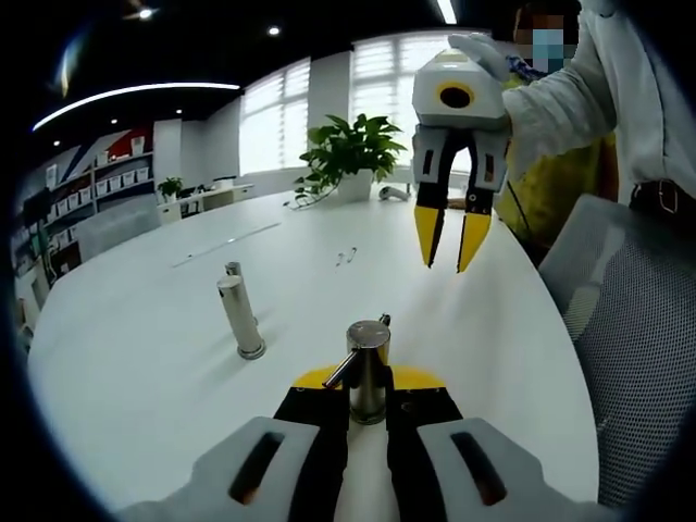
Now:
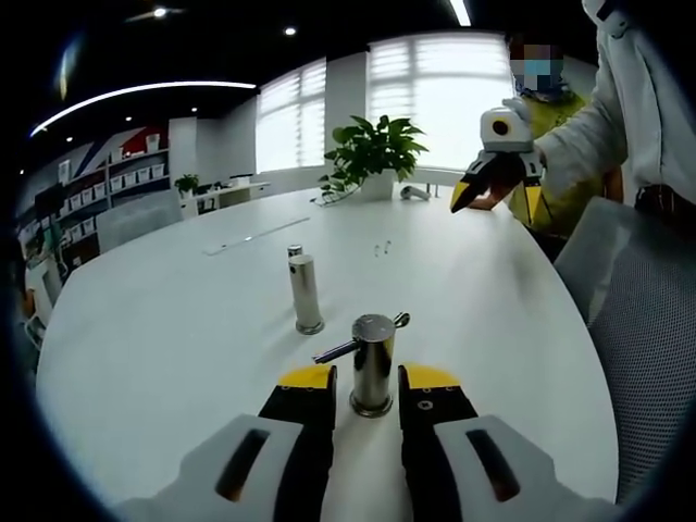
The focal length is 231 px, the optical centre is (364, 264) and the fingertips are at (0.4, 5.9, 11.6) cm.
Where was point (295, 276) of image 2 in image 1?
[225, 297]
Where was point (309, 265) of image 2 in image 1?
[239, 287]
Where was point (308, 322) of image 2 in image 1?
[246, 346]
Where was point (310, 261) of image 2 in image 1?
[239, 283]
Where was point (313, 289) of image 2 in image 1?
[248, 310]
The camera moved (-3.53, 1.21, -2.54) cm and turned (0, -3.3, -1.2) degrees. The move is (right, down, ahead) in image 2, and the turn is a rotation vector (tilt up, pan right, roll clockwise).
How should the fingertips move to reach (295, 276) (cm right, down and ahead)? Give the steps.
In image 1: (225, 297)
Lens distortion: too large to triangulate
Depth ≈ 16.7 cm
Right of the camera ≈ -5.2 cm
Down from the camera ≈ 0.9 cm
Offset = (right, down, depth) - fingertips = (-5.2, 0.9, 16.7) - (0.4, 5.9, 11.6) = (-5.6, -5.0, 5.1) cm
Between the fingers? no
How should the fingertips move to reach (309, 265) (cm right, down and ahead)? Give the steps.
In image 1: (239, 287)
Lens distortion: too large to triangulate
Depth ≈ 16.8 cm
Right of the camera = (x - centre x) × depth / focal length = (309 - 364) × 16.8 / 231 = -4.0 cm
Down from the camera = (y - centre y) × depth / focal length = (265 - 264) × 16.8 / 231 = 0.1 cm
Offset = (right, down, depth) - fingertips = (-4.0, 0.1, 16.8) - (0.4, 5.9, 11.6) = (-4.4, -5.8, 5.2) cm
Between the fingers? no
